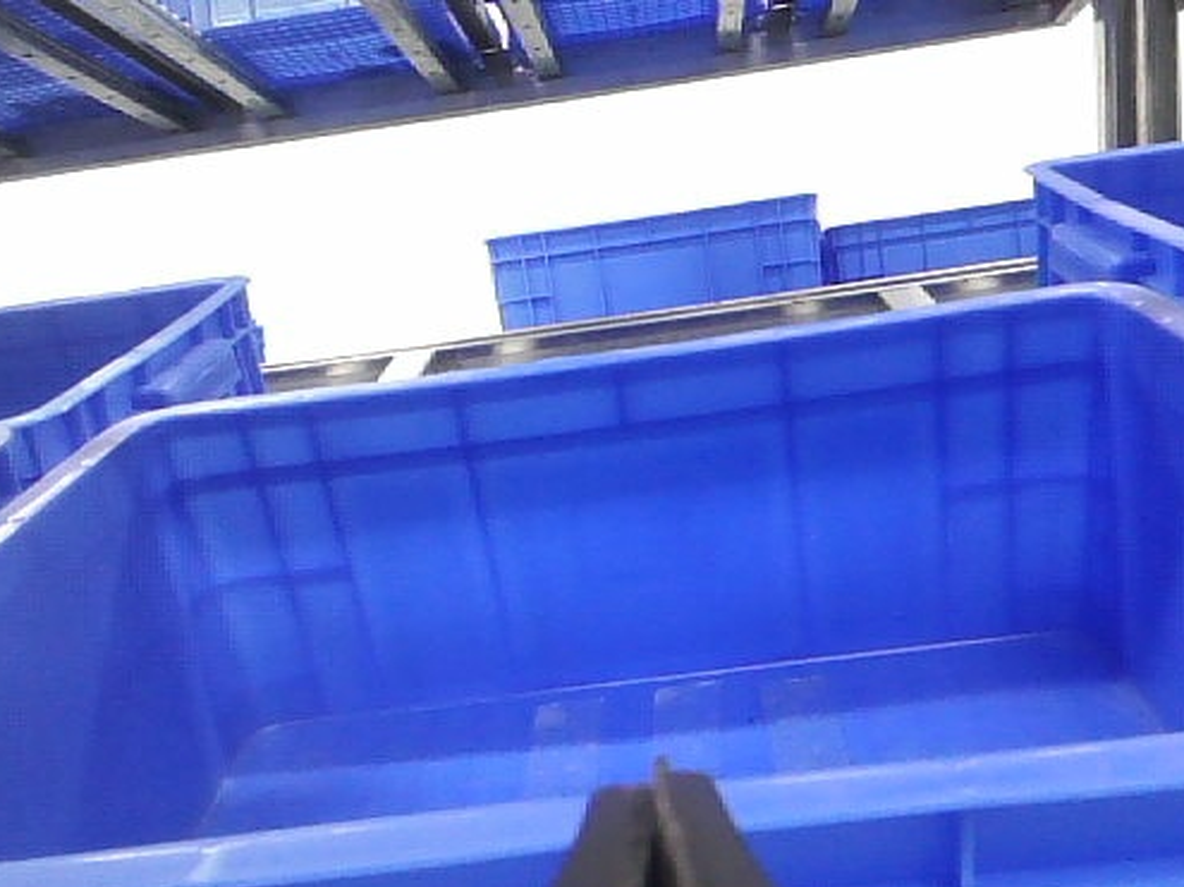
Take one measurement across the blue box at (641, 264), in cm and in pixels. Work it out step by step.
Real span ≈ 42.6 cm
Endpoints: (496, 285), (819, 240)
Span in pixels = sqrt((819 - 496)^2 + (285 - 240)^2) = 326 px
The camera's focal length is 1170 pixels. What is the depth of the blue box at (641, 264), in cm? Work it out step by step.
Distance = focal length * real span / span in pixels = 1170 * 42.6 / 326 = 152.9 cm
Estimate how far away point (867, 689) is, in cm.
52.9
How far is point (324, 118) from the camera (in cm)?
213.1
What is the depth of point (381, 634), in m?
0.55
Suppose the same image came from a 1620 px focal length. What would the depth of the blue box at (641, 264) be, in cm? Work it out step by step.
Distance = focal length * real span / span in pixels = 1620 * 42.6 / 326 = 211.7 cm
